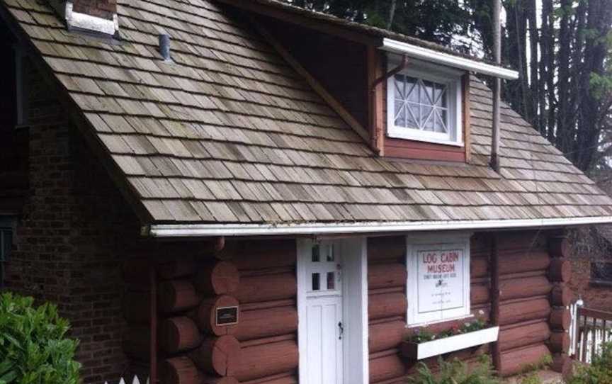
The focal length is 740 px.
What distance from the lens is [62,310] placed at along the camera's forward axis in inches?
281

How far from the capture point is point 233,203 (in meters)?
6.60

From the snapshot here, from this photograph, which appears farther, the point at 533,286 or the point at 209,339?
the point at 533,286

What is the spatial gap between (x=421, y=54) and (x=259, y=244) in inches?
138

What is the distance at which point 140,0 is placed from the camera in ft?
30.4

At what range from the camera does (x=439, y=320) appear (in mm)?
10008

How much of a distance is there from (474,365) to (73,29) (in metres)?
6.66

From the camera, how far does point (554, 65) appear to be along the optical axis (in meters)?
21.4

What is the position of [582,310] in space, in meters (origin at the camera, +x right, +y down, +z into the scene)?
(4.79, 2.06, 12.75)

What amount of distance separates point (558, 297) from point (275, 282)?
20.5 feet

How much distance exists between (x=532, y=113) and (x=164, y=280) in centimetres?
1631

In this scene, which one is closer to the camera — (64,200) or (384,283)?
(64,200)

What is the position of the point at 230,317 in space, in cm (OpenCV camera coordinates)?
(-70, 117, 685)

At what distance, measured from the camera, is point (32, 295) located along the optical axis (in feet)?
24.9

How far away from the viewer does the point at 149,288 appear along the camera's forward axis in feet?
23.0

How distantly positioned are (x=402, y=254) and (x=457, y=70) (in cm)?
287

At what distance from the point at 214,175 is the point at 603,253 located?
1564 cm

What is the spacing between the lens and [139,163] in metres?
6.24

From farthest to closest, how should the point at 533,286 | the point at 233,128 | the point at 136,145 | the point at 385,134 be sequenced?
the point at 533,286
the point at 385,134
the point at 233,128
the point at 136,145

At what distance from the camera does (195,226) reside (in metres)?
5.92

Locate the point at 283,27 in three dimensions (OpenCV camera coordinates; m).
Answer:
(-0.31, -2.31, 10.34)

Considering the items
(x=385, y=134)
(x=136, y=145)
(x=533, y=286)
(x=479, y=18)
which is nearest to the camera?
(x=136, y=145)

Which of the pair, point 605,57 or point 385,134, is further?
point 605,57
